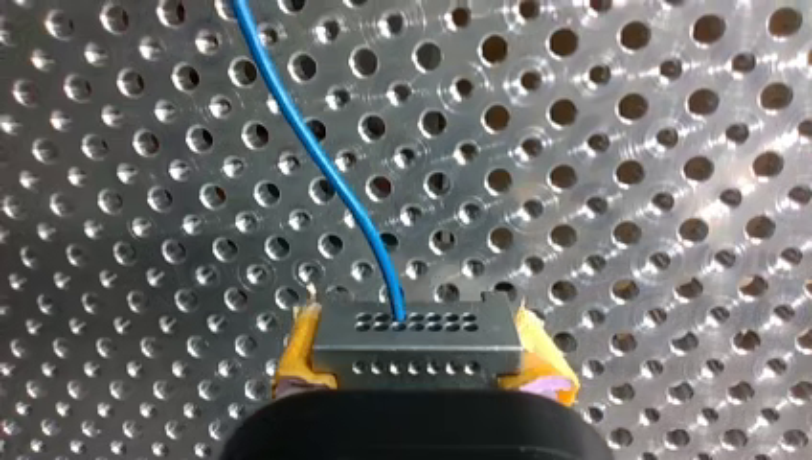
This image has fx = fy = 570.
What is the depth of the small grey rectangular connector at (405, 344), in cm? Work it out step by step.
Real size ≈ 4.3 cm
Endpoints: (312, 348), (517, 340)
Size in the image = √((517 - 312)² + (348 - 340)²) = 205 px
Depth = focal length × real size / size in the image = 570 × 4.3 / 205 = 12.0 cm
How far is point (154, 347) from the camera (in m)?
0.235
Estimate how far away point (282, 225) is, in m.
0.205
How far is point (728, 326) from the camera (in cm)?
19.6
